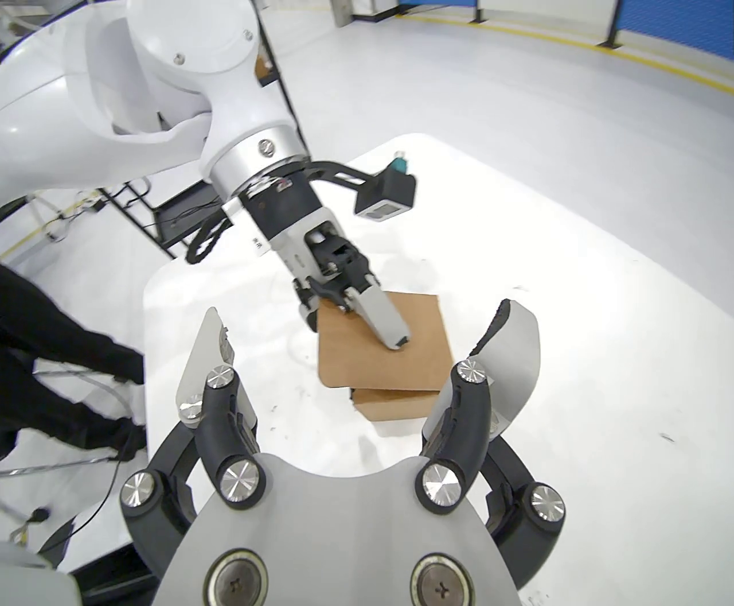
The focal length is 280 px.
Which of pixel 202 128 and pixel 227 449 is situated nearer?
pixel 227 449

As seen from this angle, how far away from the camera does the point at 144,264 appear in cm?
159.0

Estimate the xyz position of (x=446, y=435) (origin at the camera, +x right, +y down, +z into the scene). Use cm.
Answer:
(2.5, 3.5, 6.8)

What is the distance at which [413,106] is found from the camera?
1.749 m

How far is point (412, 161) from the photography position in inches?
18.19

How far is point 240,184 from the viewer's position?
0.619 ft

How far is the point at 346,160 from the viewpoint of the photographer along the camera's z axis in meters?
1.604

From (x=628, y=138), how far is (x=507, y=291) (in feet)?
5.349

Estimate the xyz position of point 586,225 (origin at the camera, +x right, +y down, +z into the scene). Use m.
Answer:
(0.291, -0.088, 0.311)

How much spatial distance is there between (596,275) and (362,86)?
248.7 cm

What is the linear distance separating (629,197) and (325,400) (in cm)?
146.0

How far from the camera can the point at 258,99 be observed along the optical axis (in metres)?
0.178

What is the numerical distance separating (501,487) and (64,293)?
2389 mm

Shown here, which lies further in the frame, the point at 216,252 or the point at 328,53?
the point at 328,53

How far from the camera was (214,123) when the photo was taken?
17.2 centimetres

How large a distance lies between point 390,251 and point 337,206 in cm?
13.9

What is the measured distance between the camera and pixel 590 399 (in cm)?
22.7

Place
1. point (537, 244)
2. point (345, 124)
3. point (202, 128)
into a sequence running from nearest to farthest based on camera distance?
point (202, 128), point (537, 244), point (345, 124)

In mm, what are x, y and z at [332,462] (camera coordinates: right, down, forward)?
(-15, 155, 261)

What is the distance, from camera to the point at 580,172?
1.123m

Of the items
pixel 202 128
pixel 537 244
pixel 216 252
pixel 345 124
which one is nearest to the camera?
pixel 202 128

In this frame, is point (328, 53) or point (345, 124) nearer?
point (345, 124)

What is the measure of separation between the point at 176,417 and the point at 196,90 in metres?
0.339
